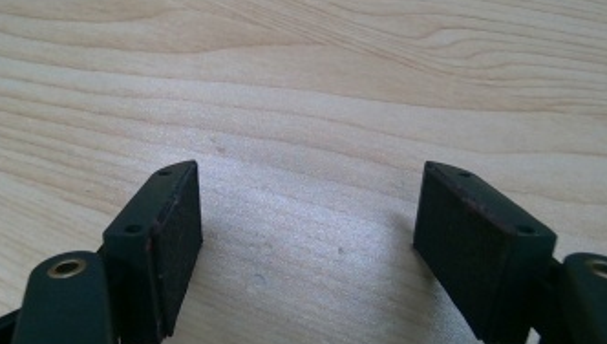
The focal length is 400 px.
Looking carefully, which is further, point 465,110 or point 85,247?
point 465,110

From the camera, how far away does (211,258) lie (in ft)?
0.332

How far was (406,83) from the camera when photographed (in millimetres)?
135

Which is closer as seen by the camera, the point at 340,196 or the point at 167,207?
the point at 167,207

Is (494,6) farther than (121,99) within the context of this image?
Yes

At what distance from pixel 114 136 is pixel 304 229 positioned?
65mm

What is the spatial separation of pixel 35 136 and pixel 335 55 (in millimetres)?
101

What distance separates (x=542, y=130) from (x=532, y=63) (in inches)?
1.17

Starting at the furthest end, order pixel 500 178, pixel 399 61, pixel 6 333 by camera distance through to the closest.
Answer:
1. pixel 399 61
2. pixel 500 178
3. pixel 6 333

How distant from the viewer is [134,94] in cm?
12.7

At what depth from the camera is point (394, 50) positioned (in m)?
0.143

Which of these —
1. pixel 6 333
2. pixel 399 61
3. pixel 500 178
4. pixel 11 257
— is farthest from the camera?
pixel 399 61

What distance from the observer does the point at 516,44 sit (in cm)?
14.8

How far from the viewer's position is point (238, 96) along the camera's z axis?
0.129 metres

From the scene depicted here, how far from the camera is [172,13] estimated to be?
5.78 inches

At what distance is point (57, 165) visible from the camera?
11.2 cm

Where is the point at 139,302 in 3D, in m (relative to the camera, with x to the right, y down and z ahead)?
(-0.027, 0.022, 0.064)

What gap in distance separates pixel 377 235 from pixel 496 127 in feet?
0.181

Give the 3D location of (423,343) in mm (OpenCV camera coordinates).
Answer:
(28, 40, 94)

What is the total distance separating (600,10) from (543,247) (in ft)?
0.471

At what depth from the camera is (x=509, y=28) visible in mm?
152

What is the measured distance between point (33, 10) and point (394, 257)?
156mm

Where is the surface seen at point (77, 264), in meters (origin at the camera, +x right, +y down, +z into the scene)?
(-0.037, 0.015, 0.062)
